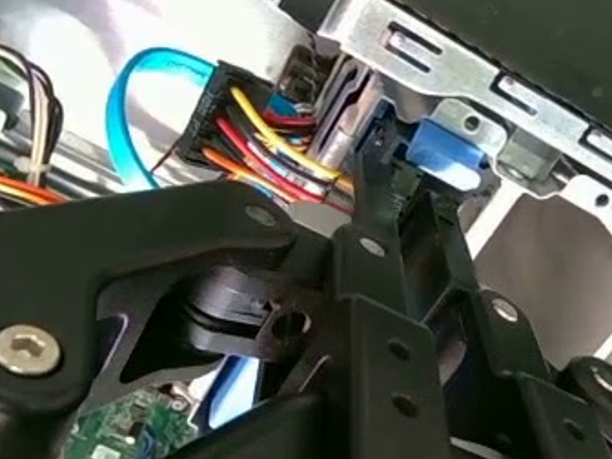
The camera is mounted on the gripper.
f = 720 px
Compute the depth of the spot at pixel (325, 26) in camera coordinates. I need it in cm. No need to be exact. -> 14 centimeters.
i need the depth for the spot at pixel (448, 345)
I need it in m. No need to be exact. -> 0.12 meters.
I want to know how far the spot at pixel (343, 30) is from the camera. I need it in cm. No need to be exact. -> 14 centimeters.
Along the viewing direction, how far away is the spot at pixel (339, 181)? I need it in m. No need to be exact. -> 0.17 meters.
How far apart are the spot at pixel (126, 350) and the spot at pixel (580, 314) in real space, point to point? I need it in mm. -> 155 millimeters.
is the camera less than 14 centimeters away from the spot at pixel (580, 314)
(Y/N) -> N.
